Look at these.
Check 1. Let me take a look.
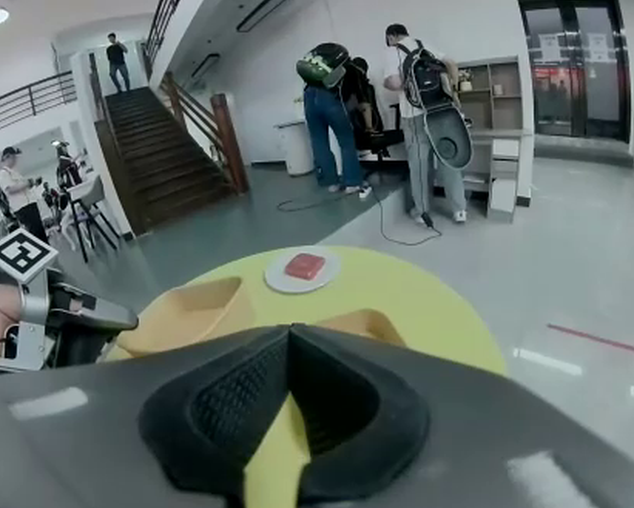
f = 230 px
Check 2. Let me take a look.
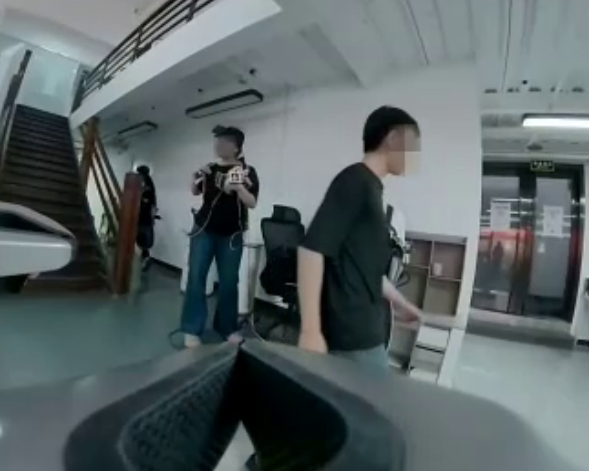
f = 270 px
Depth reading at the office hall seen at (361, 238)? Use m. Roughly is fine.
0.9m.
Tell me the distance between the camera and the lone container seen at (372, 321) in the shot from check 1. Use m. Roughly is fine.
0.3m.
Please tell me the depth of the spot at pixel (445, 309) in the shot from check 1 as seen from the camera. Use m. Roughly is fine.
0.3m.
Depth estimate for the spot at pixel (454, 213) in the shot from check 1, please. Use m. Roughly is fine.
1.8m.
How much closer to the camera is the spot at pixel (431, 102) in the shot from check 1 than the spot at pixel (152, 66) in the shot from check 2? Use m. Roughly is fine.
1.0m.
